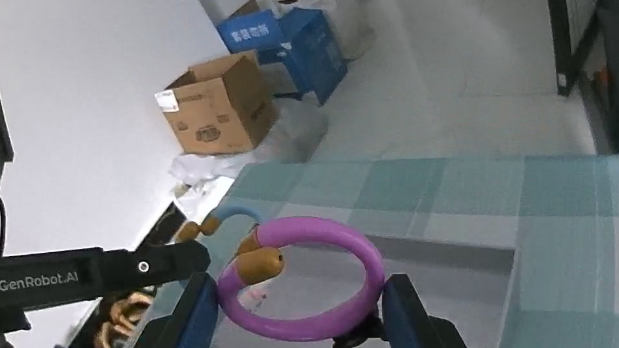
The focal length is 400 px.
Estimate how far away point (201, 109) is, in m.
1.033
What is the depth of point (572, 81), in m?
0.871
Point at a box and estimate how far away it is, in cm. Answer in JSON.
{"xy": [220, 107], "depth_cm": 101.0}
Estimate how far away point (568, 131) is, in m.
0.810
